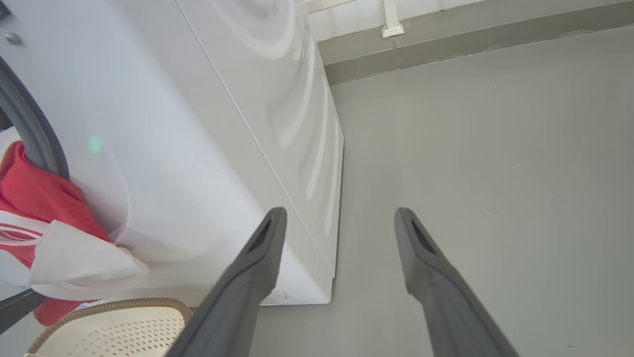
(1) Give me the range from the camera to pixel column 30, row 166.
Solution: 0.259 m
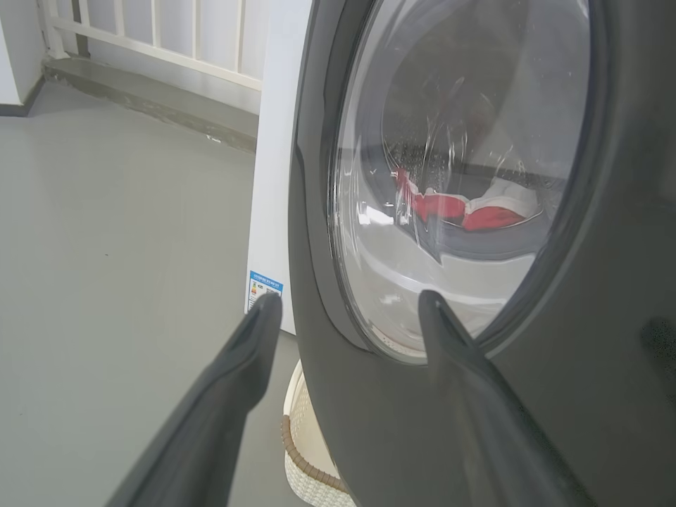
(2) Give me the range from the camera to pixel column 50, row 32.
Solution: 1.100 m
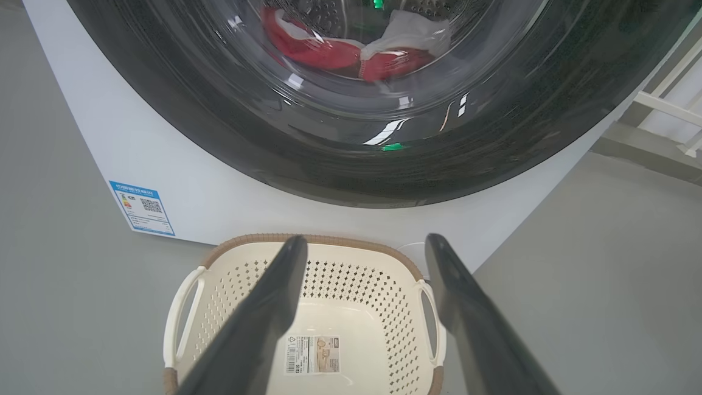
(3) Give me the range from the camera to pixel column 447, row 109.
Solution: 0.313 m
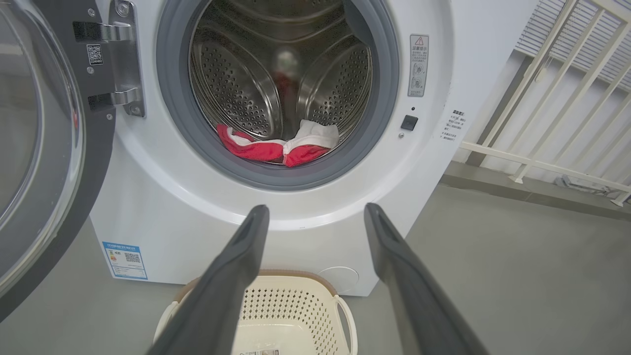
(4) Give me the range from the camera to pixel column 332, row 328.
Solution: 0.450 m
